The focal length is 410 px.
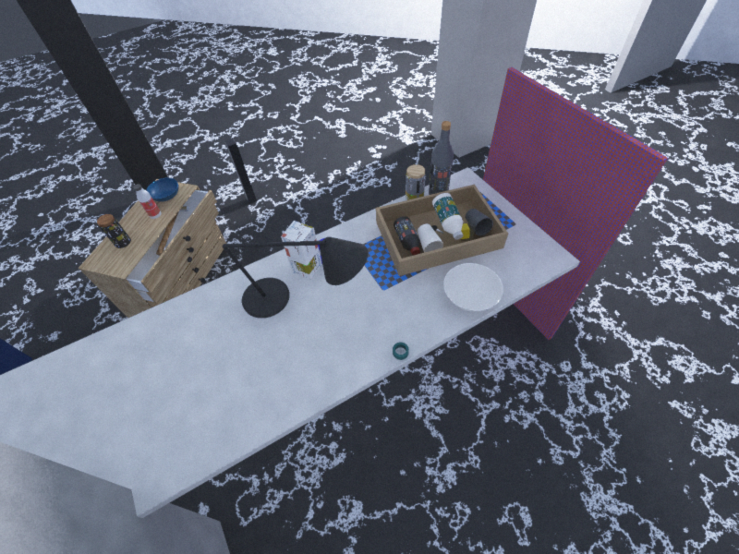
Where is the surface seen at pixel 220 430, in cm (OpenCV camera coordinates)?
(-39.4, 40.6, 108.1)

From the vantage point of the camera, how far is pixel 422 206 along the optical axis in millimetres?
1498

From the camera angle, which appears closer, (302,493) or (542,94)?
(542,94)

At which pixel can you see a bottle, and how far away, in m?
(407, 234), 1.381 m

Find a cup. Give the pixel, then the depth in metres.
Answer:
(475,218), 1.396 metres

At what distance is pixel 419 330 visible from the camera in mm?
1234

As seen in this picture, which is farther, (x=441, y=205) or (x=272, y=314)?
(x=441, y=205)

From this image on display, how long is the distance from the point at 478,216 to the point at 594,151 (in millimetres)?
395

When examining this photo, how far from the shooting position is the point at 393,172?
268.0 cm

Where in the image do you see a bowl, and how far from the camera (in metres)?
(473, 287), 1.313 metres

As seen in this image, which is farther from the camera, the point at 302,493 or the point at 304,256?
the point at 302,493

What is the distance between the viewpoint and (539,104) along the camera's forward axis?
1373mm

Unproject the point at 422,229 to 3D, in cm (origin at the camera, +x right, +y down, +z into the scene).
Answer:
(18.1, -16.2, 139.7)

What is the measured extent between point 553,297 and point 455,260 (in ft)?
2.044

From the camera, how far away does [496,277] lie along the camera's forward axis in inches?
50.49

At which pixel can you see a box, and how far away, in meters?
(302, 255), 1.269 meters

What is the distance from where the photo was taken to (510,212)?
4.959ft

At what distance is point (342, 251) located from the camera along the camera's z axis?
103.6cm

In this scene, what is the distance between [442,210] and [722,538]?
59.01 inches

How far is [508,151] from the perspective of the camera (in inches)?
62.90

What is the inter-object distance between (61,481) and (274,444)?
0.979 m
